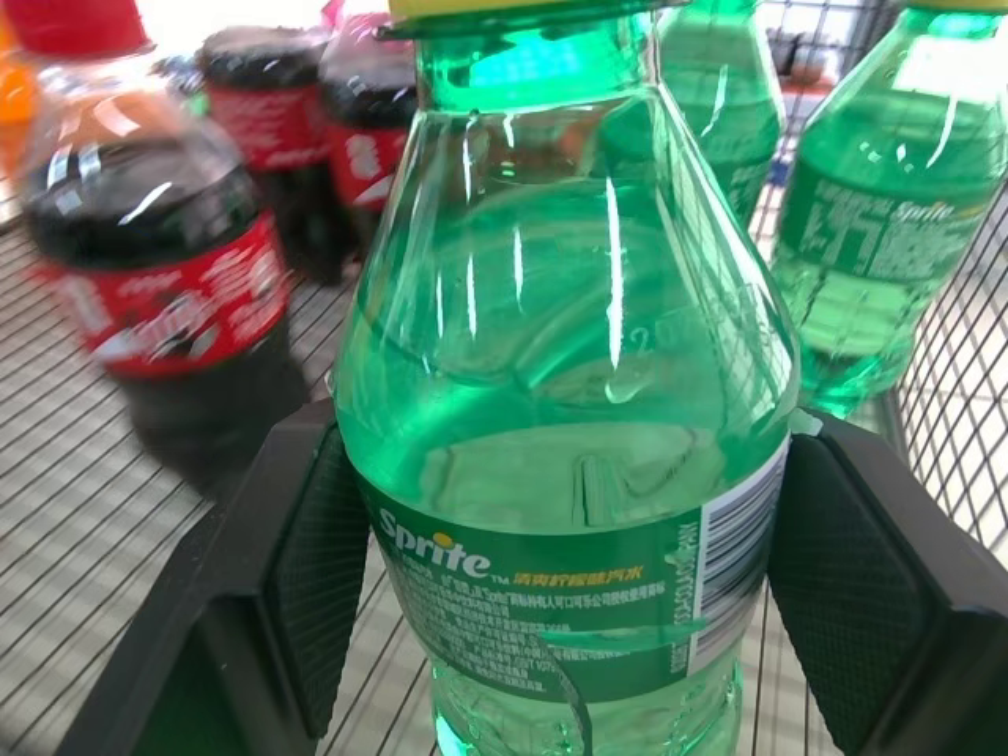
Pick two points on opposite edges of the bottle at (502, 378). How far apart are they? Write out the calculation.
True span: about 5.3 cm
Edge pixels: (336, 378), (797, 378)
Apparent span = 797 - 336 = 461 px
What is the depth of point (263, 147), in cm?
26.5
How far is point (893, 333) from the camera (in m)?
0.232
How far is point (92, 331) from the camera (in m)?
0.170
